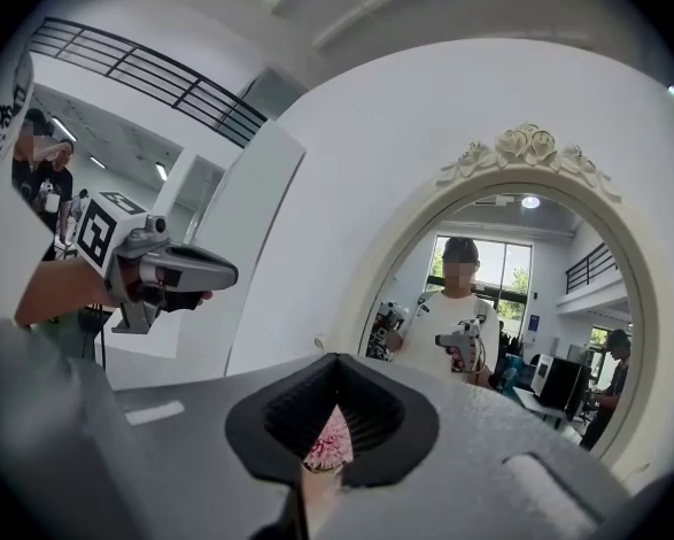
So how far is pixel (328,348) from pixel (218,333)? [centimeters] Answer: 64.8 cm.
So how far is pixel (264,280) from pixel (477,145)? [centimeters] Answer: 73.3 cm.
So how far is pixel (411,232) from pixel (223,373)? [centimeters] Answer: 98.9 cm.
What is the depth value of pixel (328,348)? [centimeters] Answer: 30.0 cm.
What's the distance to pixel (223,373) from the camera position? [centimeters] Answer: 69.1 cm.
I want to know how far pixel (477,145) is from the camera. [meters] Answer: 0.201 m.
